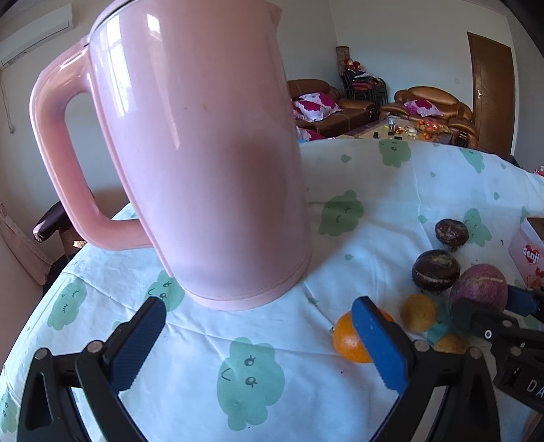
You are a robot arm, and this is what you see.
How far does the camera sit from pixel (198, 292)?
17 centimetres
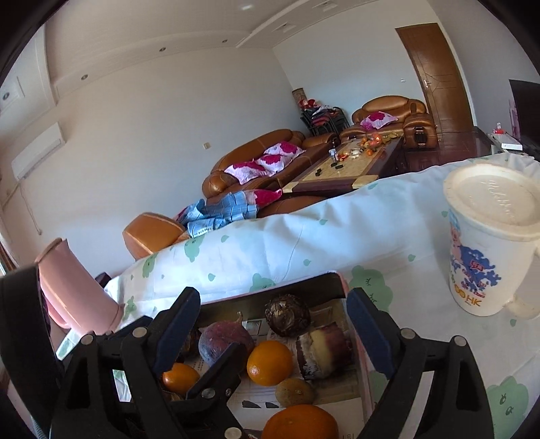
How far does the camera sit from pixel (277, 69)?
345 centimetres
